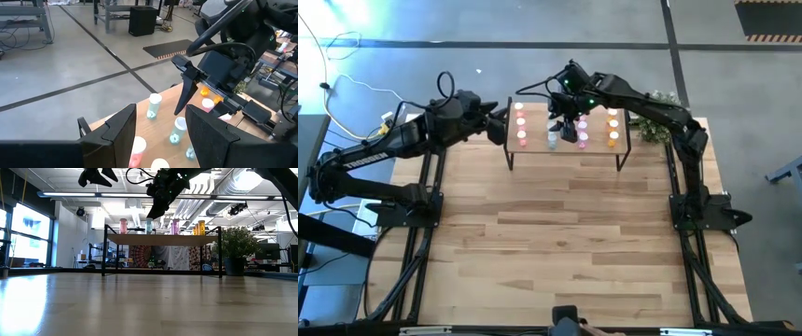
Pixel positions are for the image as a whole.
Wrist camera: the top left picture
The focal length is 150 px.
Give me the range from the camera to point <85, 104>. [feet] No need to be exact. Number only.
5

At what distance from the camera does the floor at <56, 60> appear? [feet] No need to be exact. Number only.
7

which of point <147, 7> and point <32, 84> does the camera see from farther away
point <147, 7>

